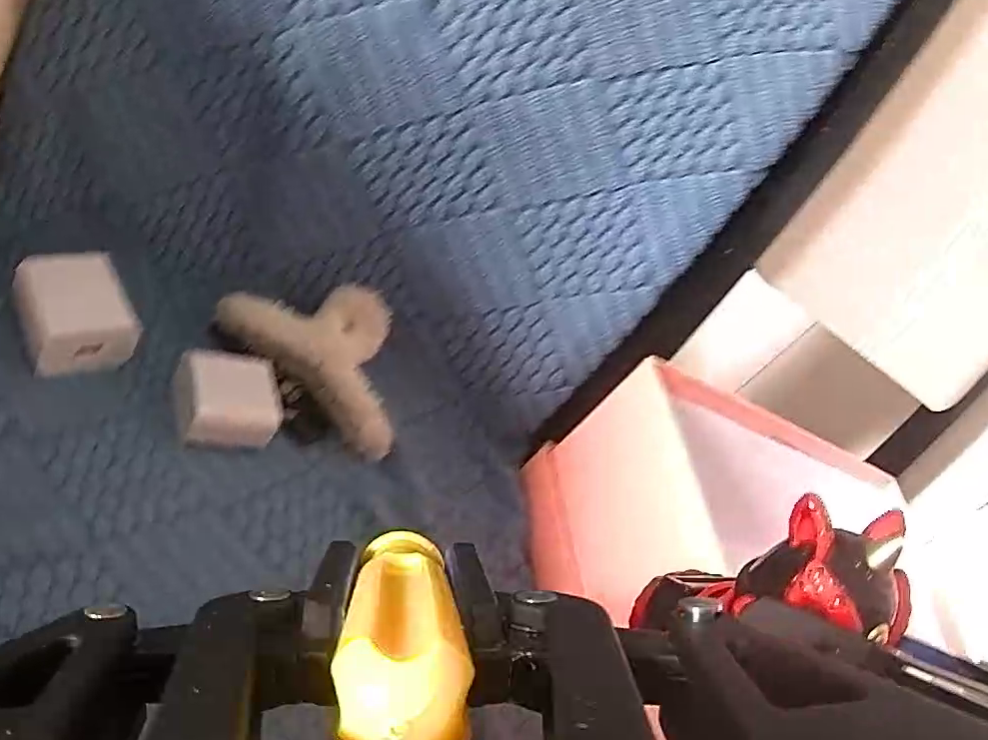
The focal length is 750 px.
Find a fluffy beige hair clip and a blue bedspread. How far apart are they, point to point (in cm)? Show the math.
Fluffy beige hair clip: pixel (326, 360), depth ≈ 34.9 cm
Blue bedspread: pixel (406, 60), depth ≈ 29.0 cm
Difference in the image plane ≈ 12.8 cm
Depth difference = 34.9 - 29.0 = 5.9 cm
Distance = √(difference in the image plane² + depth difference²) = √(12.8² + 5.9²) = 14.1 cm
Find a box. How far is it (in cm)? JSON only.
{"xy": [615, 479], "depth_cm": 34.9}
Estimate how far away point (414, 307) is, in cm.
35.9
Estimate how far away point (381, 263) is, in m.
0.344
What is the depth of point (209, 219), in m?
0.327
